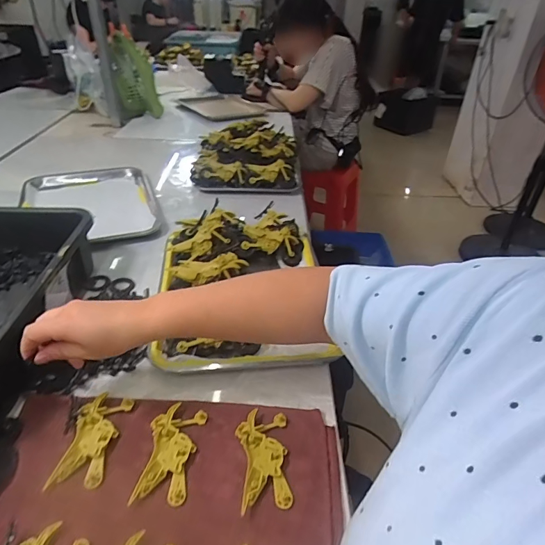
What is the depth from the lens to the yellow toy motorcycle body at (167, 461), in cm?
41.0
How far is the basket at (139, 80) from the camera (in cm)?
137.6
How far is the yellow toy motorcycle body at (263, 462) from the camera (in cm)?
40.8
